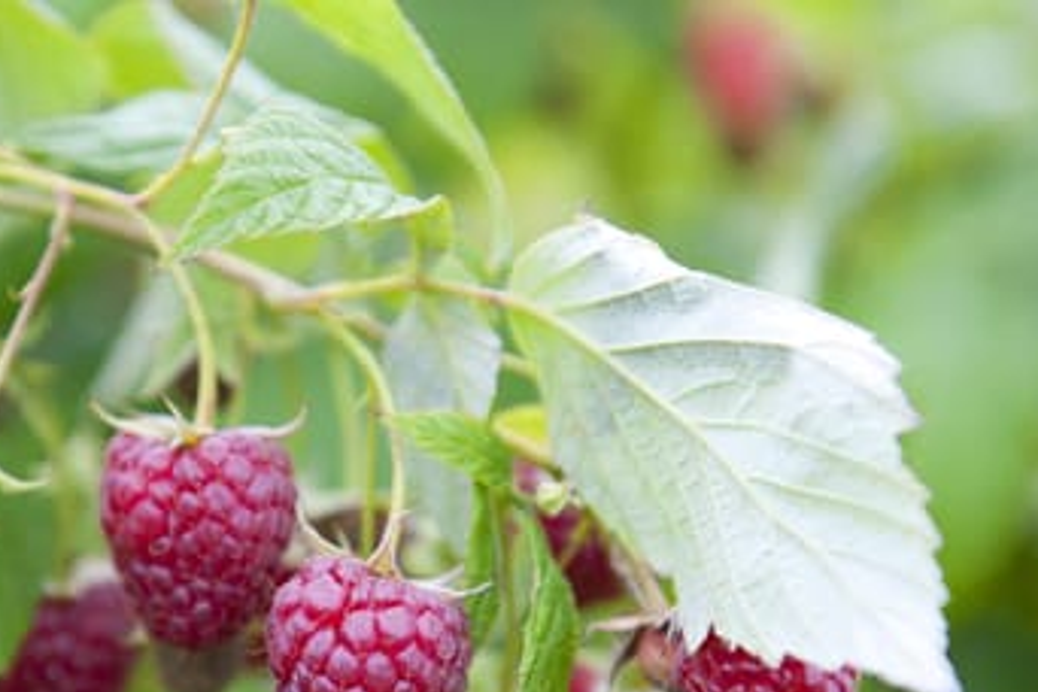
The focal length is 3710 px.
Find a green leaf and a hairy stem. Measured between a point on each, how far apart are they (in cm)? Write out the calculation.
Green leaf: pixel (739, 456), depth ≈ 32.9 cm
Hairy stem: pixel (393, 438), depth ≈ 34.4 cm
Difference in the image plane ≈ 3.0 cm
Depth difference = 34.4 - 32.9 = 1.5 cm
Total distance = √(difference in the image plane² + depth difference²) = √(3.0² + 1.5²) = 3.4 cm
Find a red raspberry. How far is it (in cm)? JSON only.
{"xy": [365, 681], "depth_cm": 32.6}
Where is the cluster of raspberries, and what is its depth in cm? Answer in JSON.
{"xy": [386, 666], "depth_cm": 32.7}
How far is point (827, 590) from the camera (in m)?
0.320
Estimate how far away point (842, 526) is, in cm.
32.1
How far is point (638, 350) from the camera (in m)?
0.337
